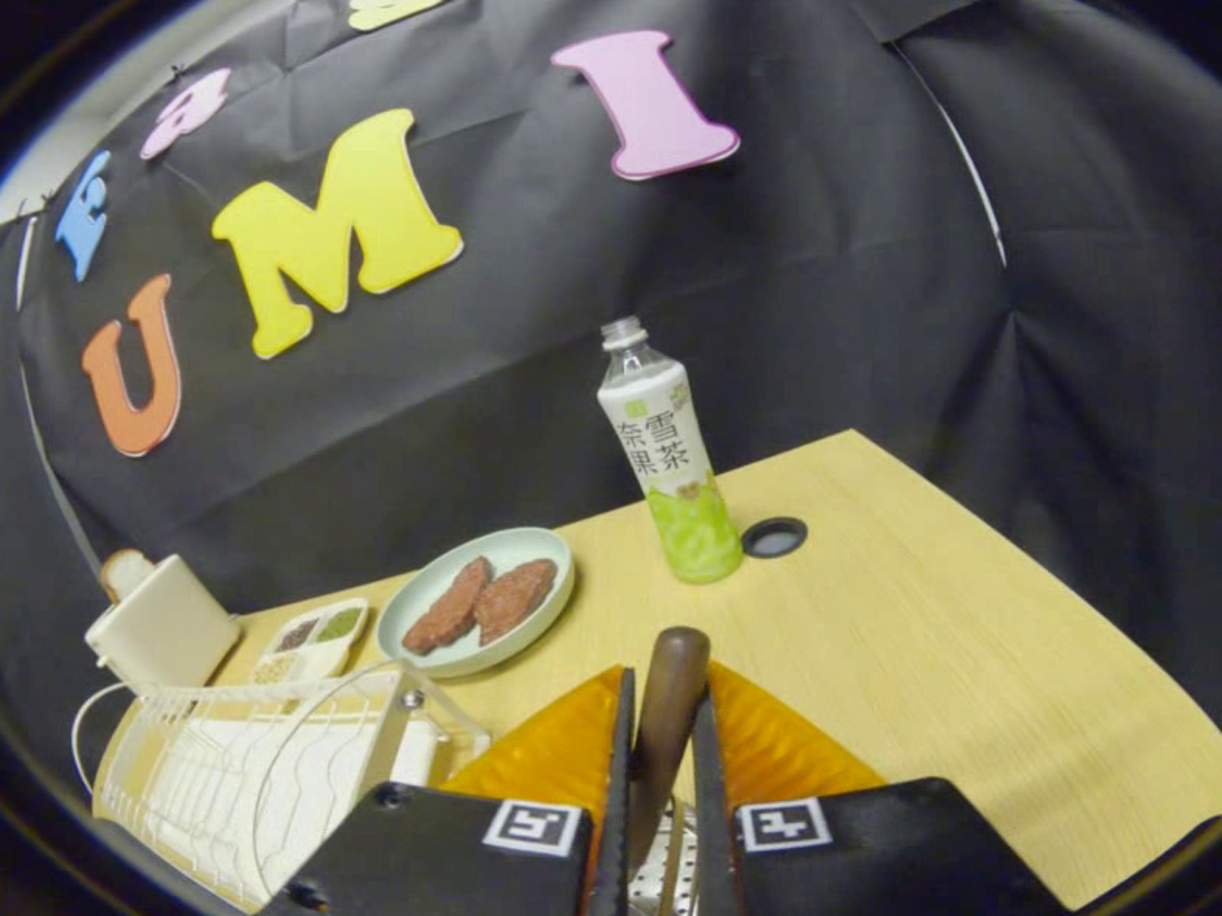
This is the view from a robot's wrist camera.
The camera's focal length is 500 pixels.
Prompt: How wide does the plastic tea bottle measure? Use a full sentence.
Response: To fit around the plastic tea bottle, the fingers should spread 5.0 centimeters.

Prompt: Work out which of the plastic tea bottle and the pale green dish is closer to the camera. Use a full sentence.
Response: In the depth comparison of the plastic tea bottle and the pale green dish, the closer one is the plastic tea bottle.

Prompt: Where along the depth axis is the small sectioned tray, counting from the camera? Use a full sentence.
Response: From the viewpoint of this photo, the small sectioned tray is 42.4 centimeters away.

Prompt: Give me the depth of the spoon. Use a full sentence.
Response: The spoon sits 12.2 centimeters from the camera.

